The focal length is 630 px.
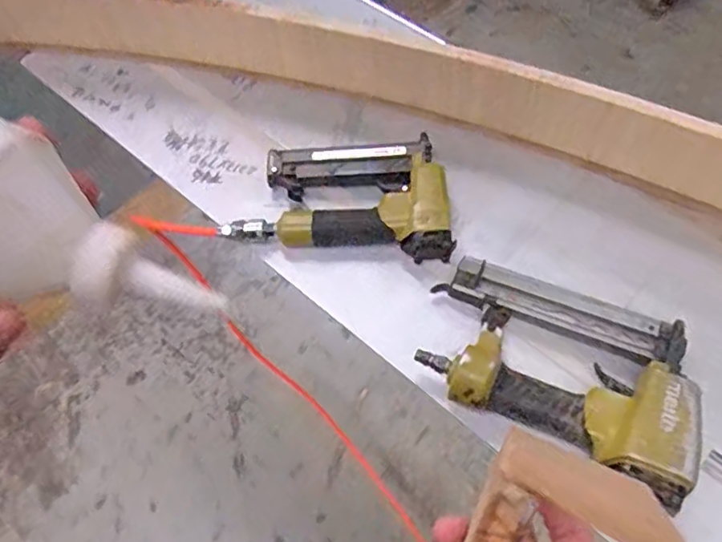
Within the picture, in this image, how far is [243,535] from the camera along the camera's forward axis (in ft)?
4.317

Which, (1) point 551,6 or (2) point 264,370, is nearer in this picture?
(2) point 264,370

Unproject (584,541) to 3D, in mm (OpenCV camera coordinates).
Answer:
(99, 121, 279)

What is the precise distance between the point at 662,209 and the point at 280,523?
3.315 feet

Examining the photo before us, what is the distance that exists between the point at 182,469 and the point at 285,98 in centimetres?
93.2

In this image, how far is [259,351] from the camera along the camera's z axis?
1497 millimetres

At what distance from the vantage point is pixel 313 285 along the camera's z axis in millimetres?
611

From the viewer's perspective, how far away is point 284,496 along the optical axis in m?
1.341

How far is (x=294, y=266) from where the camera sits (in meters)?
0.634

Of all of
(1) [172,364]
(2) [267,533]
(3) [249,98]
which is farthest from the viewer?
(1) [172,364]

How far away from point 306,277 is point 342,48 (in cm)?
27.2

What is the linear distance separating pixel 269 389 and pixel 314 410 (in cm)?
11.6

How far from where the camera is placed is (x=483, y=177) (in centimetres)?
69.0

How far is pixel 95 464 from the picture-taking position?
1.386 metres

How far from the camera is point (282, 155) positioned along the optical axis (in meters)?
0.679

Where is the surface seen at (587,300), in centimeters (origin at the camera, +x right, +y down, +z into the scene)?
(20.9, 2.7, 57.7)

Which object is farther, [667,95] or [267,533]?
[667,95]

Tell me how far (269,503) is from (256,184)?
884 mm

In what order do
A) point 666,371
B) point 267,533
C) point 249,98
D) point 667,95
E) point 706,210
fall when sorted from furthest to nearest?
point 667,95 > point 267,533 > point 249,98 > point 706,210 > point 666,371

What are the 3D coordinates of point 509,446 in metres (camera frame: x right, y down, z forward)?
(0.062, 0.073, 0.260)

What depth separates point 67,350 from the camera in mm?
1497

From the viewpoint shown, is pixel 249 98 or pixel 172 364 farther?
pixel 172 364

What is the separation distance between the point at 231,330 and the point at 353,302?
0.955m
